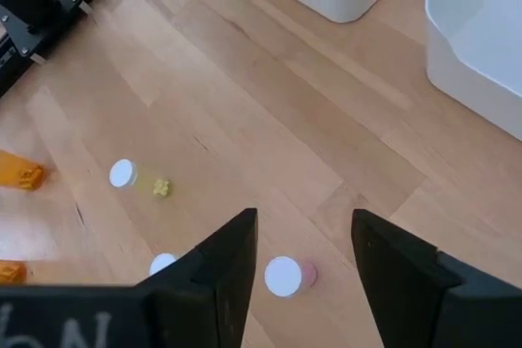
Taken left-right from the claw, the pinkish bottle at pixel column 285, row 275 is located 0.002 meters left.
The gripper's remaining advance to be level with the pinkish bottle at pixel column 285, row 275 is 0.077 meters.
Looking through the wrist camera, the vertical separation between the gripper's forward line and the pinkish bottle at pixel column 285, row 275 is 0.083 meters down.
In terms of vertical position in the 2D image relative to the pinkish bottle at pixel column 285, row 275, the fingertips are further up.
